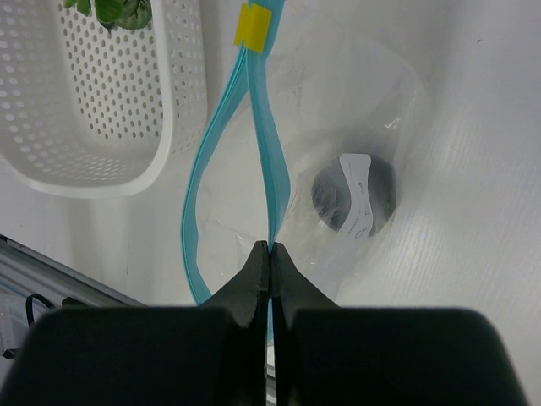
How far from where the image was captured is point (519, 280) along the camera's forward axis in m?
0.255

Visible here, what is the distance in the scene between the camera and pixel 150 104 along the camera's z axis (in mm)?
341

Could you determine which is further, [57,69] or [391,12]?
[57,69]

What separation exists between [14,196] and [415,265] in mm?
551

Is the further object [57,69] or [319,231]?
[57,69]

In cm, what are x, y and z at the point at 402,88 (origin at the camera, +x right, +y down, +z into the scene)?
(9.8, -9.0, 25.0)

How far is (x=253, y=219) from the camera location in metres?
0.335

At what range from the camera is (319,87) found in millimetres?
274

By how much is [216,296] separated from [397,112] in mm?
224

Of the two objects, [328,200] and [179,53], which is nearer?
[179,53]

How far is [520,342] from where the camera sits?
0.268 m

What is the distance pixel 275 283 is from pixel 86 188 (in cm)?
26.0

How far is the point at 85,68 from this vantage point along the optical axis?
1.186 ft

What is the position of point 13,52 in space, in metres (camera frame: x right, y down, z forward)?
(-0.268, -0.159, 0.338)

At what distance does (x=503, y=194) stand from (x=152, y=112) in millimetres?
325

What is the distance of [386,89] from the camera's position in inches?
10.02

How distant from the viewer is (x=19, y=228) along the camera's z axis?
1.665 ft

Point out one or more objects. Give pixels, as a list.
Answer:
- zipper [275,216]
